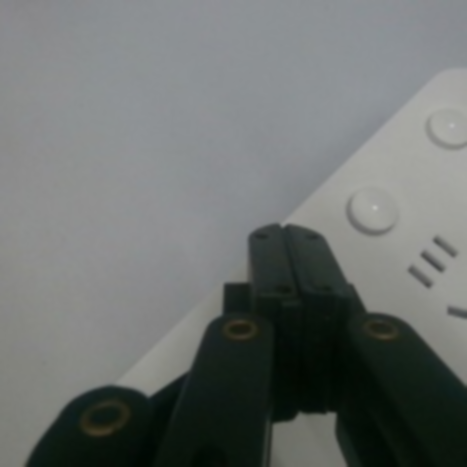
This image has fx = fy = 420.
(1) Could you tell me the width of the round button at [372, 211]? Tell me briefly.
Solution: From the image, the width of the round button at [372, 211] is estimated at 0.6 inches.
